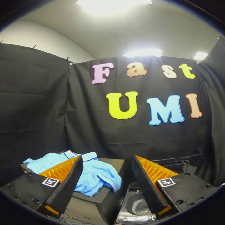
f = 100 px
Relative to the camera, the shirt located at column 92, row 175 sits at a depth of 25.0 cm.
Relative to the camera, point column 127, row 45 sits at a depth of 199.7 cm.
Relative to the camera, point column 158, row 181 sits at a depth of 6.3 cm.
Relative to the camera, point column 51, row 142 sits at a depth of 82.0 cm.
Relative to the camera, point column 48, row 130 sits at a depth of 81.5 cm.
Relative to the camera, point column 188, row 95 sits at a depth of 88.6 cm.
